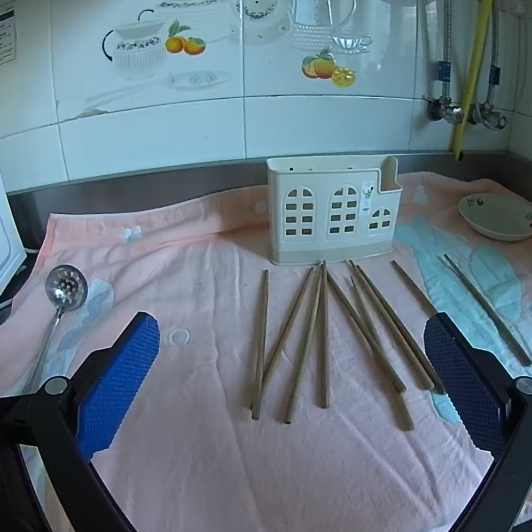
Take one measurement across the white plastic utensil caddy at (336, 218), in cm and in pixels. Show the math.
True span ≈ 15.3 cm
Edge pixels: (333, 156), (338, 260)
Span in the image = sqrt((338 - 333)^2 + (260 - 156)^2) = 104 px
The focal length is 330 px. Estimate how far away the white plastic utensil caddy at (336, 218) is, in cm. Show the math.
Depth = focal length * true span / span in the image = 330 * 15.3 / 104 = 48.5 cm
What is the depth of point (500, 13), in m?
0.529
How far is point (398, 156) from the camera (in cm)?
60.2
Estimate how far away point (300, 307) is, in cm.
39.4
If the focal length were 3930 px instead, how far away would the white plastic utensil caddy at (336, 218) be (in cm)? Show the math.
Depth = focal length * true span / span in the image = 3930 * 15.3 / 104 = 578.2 cm
